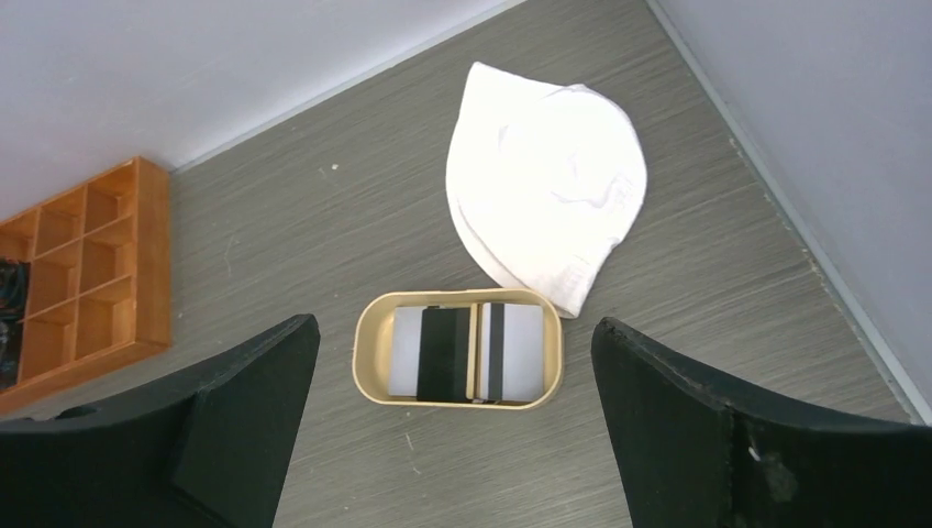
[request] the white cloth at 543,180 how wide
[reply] 19.4 cm.
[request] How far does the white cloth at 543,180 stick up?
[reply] 3.2 cm.
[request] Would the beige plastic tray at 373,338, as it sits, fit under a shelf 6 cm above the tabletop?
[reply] Yes.
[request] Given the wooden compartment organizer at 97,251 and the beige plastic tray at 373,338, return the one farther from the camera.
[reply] The wooden compartment organizer.
